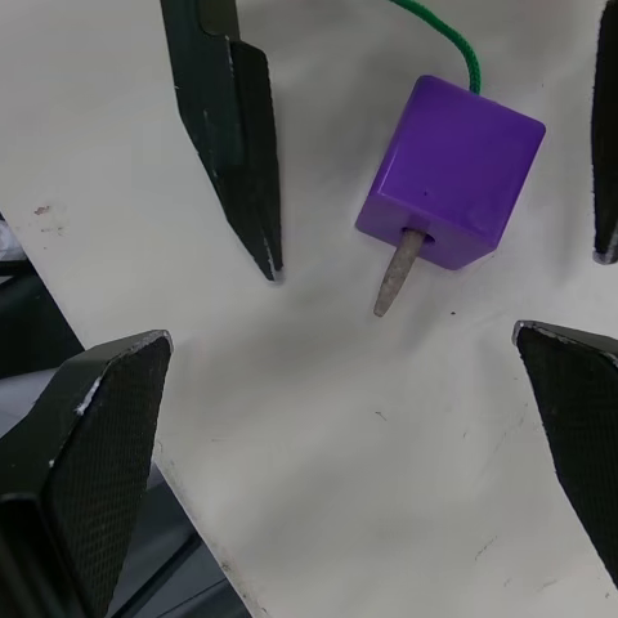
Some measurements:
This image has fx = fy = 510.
In reality, the purple block at column 460, row 155 is one inch wide.
